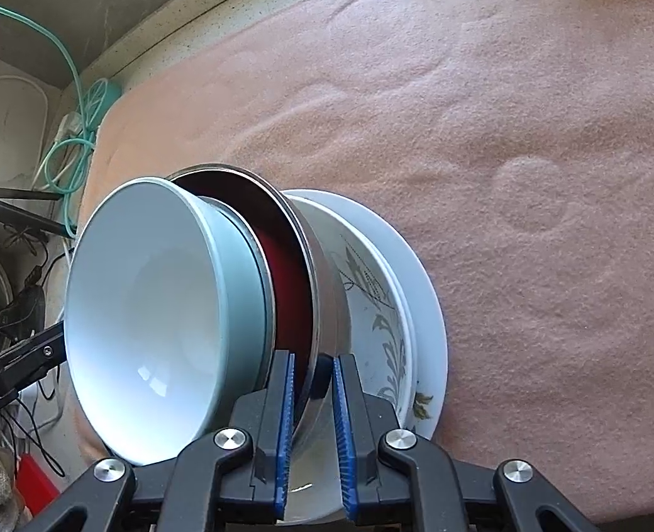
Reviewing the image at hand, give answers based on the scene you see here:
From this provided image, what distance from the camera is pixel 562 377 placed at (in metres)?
0.164

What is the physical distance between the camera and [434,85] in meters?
0.224

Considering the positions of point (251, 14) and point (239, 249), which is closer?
point (239, 249)

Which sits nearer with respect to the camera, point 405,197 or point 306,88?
point 405,197

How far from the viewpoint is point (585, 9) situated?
17.9 cm

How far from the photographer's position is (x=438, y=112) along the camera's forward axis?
219 mm

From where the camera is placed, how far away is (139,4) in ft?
1.378

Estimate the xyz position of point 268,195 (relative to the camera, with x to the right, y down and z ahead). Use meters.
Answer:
(-0.021, -0.025, 0.136)

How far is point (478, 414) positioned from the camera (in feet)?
0.594

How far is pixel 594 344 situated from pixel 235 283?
0.173m

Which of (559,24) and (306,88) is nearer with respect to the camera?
(559,24)

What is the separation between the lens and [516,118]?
0.648 feet

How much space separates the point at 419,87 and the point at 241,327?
0.199 meters

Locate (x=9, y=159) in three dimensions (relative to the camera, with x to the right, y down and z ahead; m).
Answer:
(-0.533, -0.182, 0.475)

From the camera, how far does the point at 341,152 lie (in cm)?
24.8

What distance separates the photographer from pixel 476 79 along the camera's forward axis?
8.36 inches

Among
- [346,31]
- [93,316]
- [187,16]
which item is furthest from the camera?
[187,16]

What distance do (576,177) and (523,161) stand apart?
33 mm

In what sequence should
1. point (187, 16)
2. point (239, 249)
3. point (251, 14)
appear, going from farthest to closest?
point (187, 16), point (251, 14), point (239, 249)

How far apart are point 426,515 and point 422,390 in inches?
4.79

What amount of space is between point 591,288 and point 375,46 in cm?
21.7

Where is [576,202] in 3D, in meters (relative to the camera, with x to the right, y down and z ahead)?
(0.135, -0.034, 0.176)

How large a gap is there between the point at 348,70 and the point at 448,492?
27.2 cm
